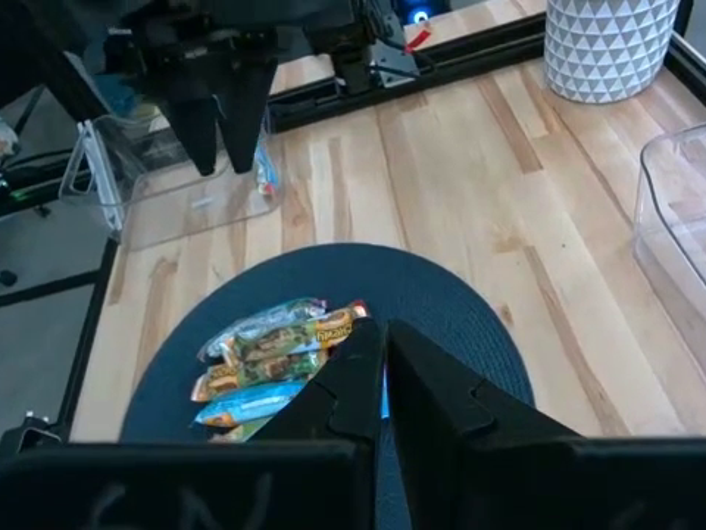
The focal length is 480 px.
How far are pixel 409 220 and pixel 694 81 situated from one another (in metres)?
0.36

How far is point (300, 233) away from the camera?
1.856 ft

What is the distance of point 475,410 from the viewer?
66 mm

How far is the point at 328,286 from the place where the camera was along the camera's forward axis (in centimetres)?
50.3

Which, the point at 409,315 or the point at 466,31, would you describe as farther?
the point at 466,31

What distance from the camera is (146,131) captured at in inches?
28.20

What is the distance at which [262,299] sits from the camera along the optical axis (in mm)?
514

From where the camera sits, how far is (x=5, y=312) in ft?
6.15

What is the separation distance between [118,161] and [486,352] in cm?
56.4

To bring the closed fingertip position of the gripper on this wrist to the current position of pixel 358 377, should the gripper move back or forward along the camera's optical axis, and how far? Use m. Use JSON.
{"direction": "back", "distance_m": 0.034}

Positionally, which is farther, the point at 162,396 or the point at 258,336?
the point at 162,396

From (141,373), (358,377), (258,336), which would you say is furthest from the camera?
(141,373)

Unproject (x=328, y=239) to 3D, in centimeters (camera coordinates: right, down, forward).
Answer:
(-2.8, -3.0, 55.0)

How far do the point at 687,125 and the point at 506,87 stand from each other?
0.692 ft

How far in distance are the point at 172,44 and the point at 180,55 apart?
0.02 metres

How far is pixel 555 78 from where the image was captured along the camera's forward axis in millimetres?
583

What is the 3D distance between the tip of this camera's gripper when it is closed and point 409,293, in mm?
368

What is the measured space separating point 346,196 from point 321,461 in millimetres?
558

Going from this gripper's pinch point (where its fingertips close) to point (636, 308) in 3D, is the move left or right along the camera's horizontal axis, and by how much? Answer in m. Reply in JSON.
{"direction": "right", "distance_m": 0.234}

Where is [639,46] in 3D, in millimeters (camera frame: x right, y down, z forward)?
(303, -232, 506)

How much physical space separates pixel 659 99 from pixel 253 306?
51.5cm

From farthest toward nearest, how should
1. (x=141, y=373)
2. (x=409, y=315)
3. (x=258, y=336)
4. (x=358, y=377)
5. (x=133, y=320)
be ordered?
(x=133, y=320), (x=141, y=373), (x=409, y=315), (x=258, y=336), (x=358, y=377)

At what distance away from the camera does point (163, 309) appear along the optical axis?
548mm

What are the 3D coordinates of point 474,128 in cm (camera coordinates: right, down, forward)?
(15.1, -17.0, 59.7)

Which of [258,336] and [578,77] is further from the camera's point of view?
[578,77]

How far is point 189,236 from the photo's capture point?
611 millimetres

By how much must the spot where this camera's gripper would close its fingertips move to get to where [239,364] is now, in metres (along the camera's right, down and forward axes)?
(-0.112, 0.072, 0.323)
